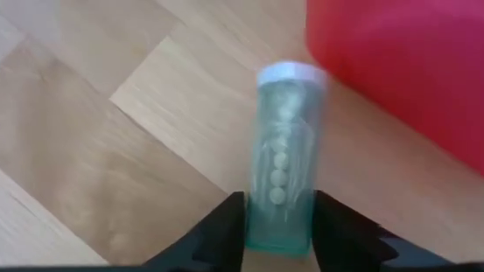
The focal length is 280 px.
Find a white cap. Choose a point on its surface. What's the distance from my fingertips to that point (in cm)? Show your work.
Where the fingertips would meet: at (284, 204), depth ≈ 10.9 cm
White cap: at (286, 70), depth ≈ 10.4 cm
Ahead = object depth − fingertip depth = 10.4 − 10.9 = -0.5 cm
Right of the fingertips ≈ 0.1 cm
Down from the fingertips ≈ -5.1 cm
Distance = √(ahead² + right² + down²) = √((-0.5)² + 0.1² + (-5.1)²) = 5.1 cm
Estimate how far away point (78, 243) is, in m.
0.106
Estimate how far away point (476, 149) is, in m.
0.103
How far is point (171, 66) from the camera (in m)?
0.121
